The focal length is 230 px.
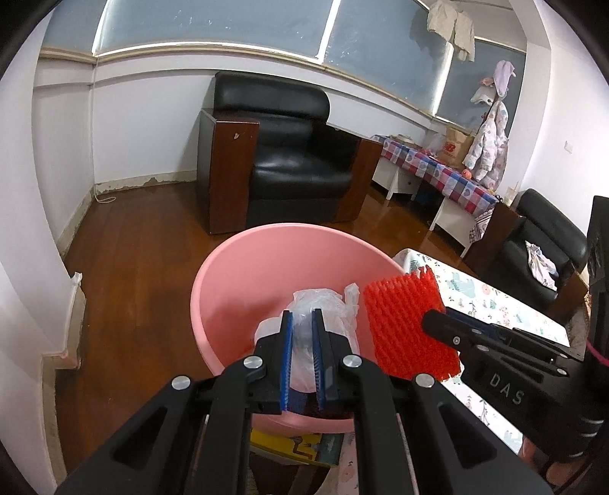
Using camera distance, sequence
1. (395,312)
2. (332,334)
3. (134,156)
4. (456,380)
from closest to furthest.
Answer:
1. (332,334)
2. (395,312)
3. (456,380)
4. (134,156)

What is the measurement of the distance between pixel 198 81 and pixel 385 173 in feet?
5.746

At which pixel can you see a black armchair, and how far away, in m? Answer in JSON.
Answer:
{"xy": [289, 160], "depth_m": 1.109}

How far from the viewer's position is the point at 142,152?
3.905 feet

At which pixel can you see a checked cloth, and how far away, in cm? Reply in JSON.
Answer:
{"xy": [438, 171], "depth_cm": 150.2}

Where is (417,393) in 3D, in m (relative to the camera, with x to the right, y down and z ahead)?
(0.034, 0.041, 0.056)

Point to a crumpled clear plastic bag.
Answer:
[327,305]

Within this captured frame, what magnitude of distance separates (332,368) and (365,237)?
135.5 centimetres

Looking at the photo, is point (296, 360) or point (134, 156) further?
point (134, 156)

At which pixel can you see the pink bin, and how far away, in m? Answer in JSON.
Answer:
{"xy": [236, 267], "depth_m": 0.233}

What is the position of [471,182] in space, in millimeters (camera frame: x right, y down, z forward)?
(1233, -562, 1332)

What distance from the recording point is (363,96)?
157.8 centimetres

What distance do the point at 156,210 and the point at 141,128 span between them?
610 millimetres

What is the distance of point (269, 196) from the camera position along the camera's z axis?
1.033 meters

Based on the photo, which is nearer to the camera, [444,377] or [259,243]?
[444,377]

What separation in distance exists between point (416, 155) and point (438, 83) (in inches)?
50.56

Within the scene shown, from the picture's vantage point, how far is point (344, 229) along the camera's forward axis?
137.8 cm

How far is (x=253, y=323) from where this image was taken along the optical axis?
0.276 meters

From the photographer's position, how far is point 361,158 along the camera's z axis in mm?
1139

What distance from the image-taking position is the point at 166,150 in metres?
1.280

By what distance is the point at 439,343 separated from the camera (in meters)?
0.140

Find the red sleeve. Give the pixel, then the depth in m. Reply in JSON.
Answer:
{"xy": [403, 324], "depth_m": 0.158}
